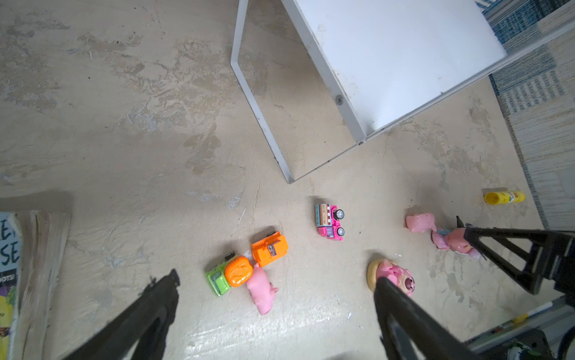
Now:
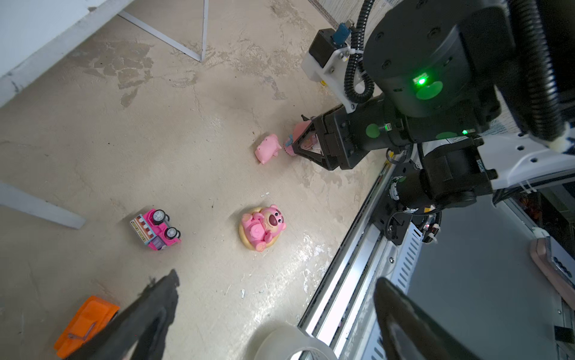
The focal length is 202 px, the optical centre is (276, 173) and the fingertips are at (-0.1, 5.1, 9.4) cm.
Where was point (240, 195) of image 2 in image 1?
[381, 240]
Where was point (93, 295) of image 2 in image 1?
[278, 231]
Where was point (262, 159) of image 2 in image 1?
[413, 227]
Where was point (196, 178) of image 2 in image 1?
[360, 204]
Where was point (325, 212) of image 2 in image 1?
[437, 313]
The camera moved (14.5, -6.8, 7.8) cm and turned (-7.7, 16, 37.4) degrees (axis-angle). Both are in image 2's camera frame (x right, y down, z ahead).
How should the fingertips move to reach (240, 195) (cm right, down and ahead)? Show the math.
Same point in image 1: (381, 240)
Lens distortion: small
Corrected for the turn = (381, 240) rotated by (7.7, -16, -37.4) degrees = (327, 156)
Shift in x = 327 - 240 = 87 px
Pixels from centre = 327 - 276 = 51 px
Depth = (focal length * move right - pixels from centre * move ahead) / shift = (202 * 14.5 - 51 * 7.8) / 87 = (2929 - 397.8) / 87 = 2531.2 / 87 = 29.1 cm
Right of the camera: about -5.1 cm
Down from the camera: about 2.9 cm
From the fingertips = (right, down, depth) - fingertips = (-5.1, 2.9, 29.1) - (-0.1, 5.1, 9.4) = (-5.0, -2.2, 19.7) cm
Between the fingers? no
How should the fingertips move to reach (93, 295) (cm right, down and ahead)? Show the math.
Same point in image 1: (278, 231)
Lens distortion: small
Corrected for the turn = (278, 231) rotated by (7.7, -16, -37.4) degrees = (251, 210)
Shift in x = 251 - 93 = 158 px
Pixels from centre = 251 - 276 = -25 px
Depth = (focal length * move right - pixels from centre * move ahead) / shift = (202 * 14.5 - (-25) * 7.8) / 158 = (2929 - (-195)) / 158 = 3124 / 158 = 19.8 cm
Right of the camera: about -18.0 cm
Down from the camera: about 11.3 cm
From the fingertips = (right, down, depth) - fingertips = (-18.0, 11.3, 19.8) - (-0.1, 5.1, 9.4) = (-17.9, 6.2, 10.4) cm
Between the fingers? no
